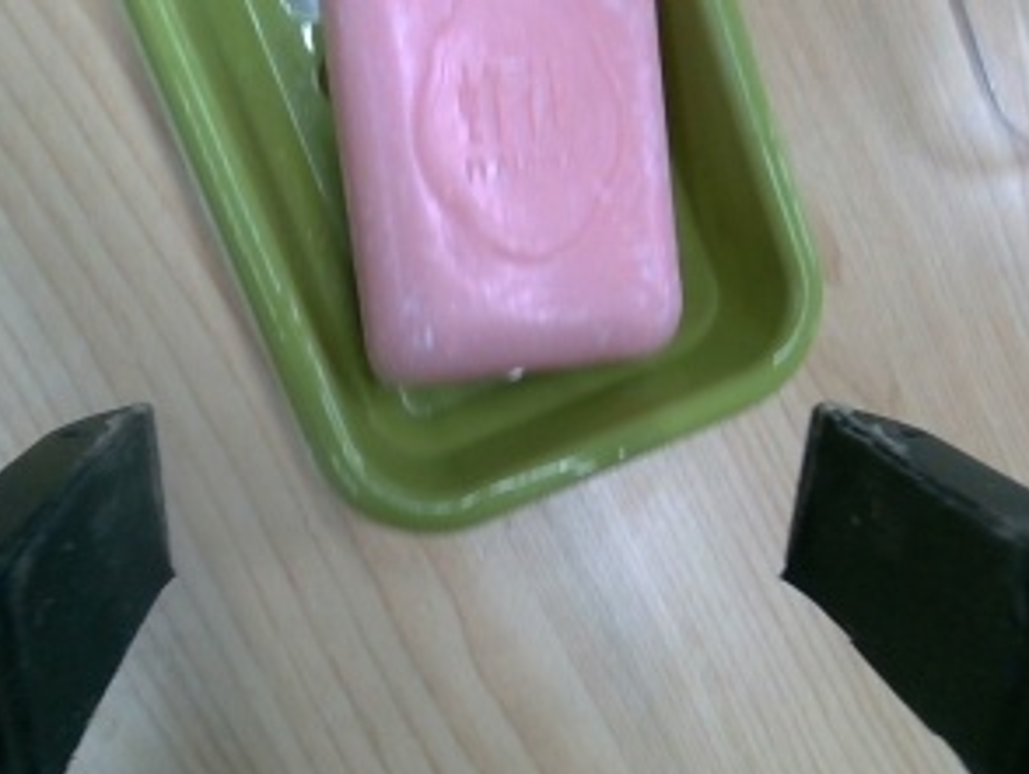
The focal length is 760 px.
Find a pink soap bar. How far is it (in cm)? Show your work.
Location: (495, 92)
Endpoints: (348, 194), (665, 164)
Apparent span = √((665 - 348)² + (194 - 164)²) = 318 px
True span ≈ 4.9 cm
Depth = focal length · true span / apparent span = 760 · 4.9 / 318 = 11.7 cm
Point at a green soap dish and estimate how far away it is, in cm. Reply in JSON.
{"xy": [439, 457], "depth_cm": 13.7}
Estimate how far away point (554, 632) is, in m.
0.165
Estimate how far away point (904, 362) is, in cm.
17.4
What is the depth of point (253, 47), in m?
0.135
